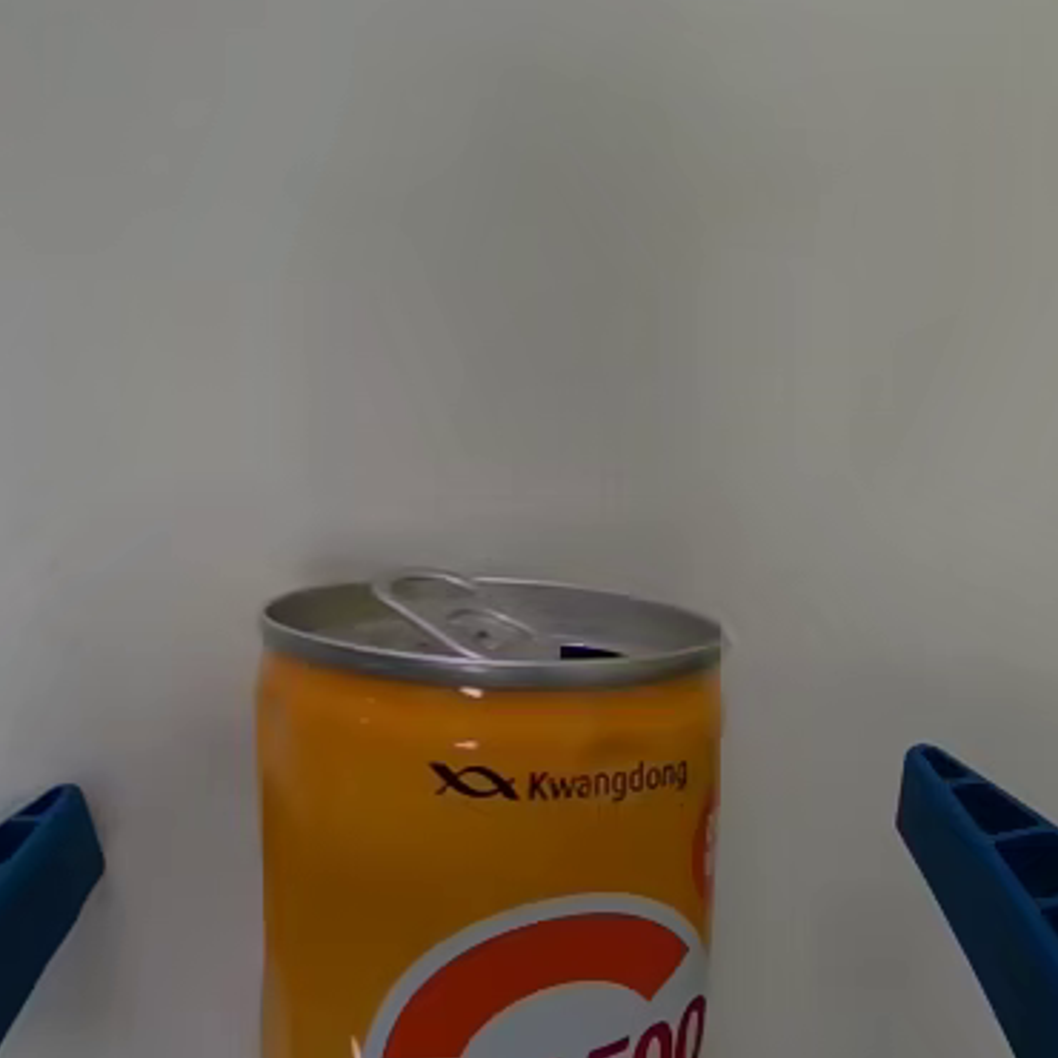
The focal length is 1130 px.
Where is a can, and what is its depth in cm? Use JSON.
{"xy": [490, 873], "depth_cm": 10.0}
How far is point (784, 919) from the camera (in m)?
0.171
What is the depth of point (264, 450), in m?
0.144
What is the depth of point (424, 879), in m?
0.101
